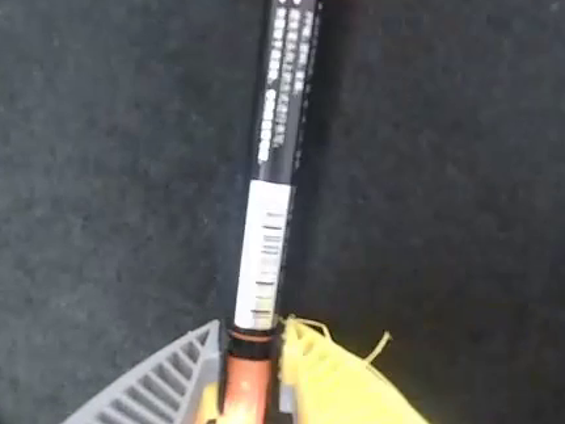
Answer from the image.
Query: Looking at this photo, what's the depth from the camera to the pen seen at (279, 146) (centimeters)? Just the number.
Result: 11.0
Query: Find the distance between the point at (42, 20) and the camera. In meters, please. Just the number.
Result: 0.114
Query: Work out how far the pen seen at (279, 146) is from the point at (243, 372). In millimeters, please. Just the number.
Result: 42
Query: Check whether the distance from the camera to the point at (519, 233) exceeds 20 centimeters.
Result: No.
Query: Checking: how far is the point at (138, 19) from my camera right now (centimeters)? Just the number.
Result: 11.3
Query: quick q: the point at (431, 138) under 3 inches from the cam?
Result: No.
